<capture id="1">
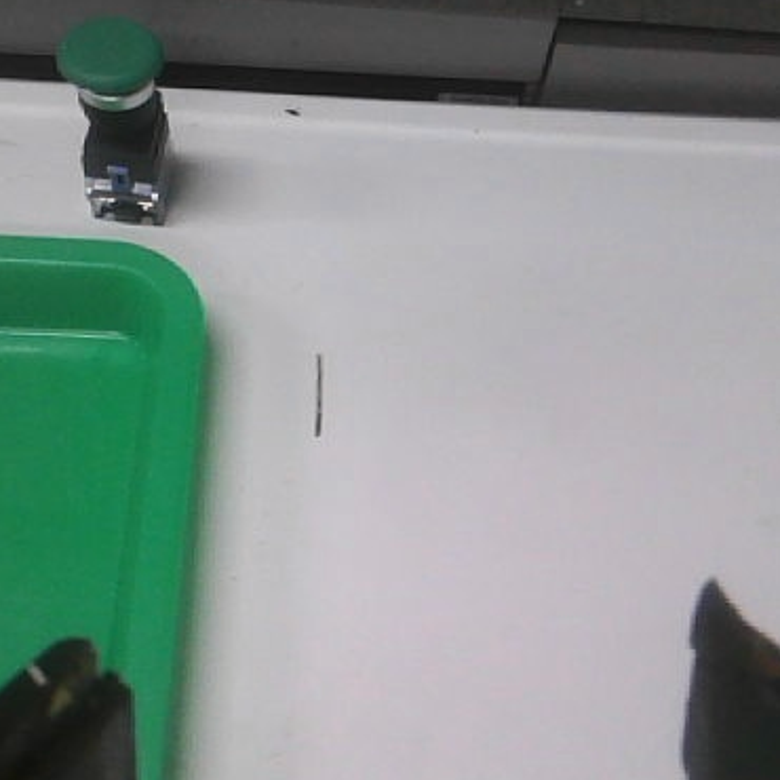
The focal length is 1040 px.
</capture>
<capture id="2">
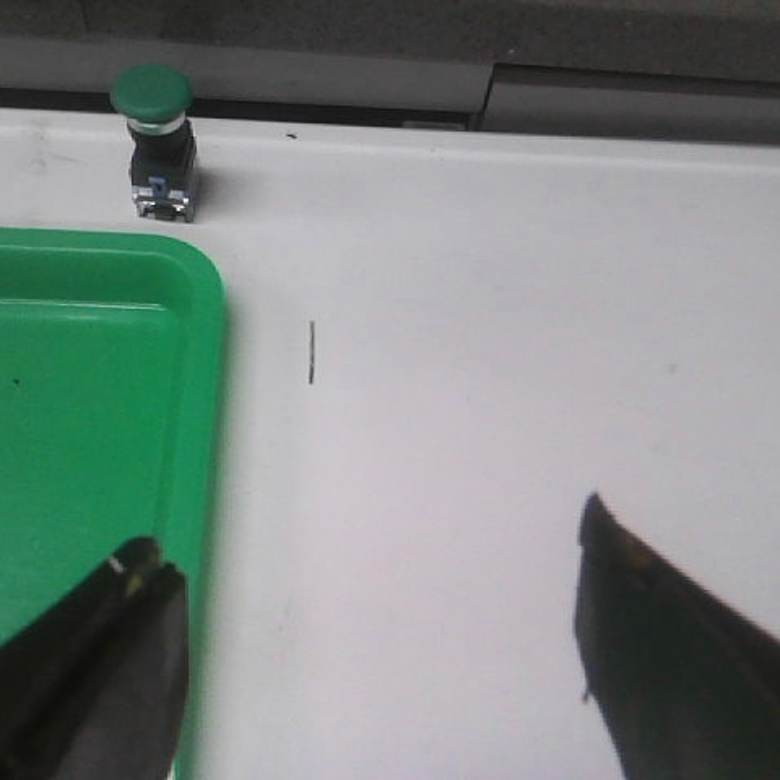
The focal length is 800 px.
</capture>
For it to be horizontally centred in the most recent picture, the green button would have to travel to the right.
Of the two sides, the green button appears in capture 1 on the left.
